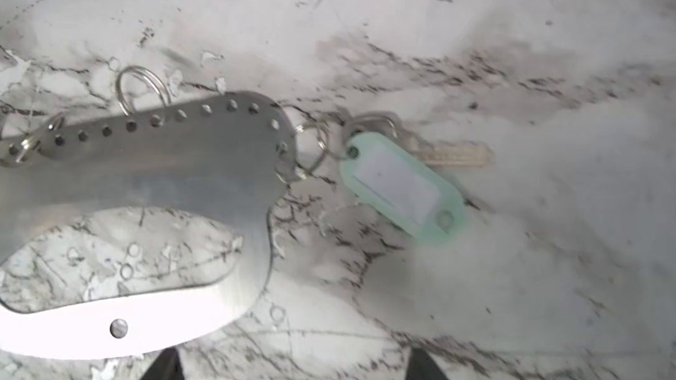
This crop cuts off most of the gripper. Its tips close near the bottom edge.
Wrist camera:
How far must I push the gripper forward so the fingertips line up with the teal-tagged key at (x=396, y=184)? 6.8 centimetres.
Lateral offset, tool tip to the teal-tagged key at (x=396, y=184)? Right by 3.8 centimetres.
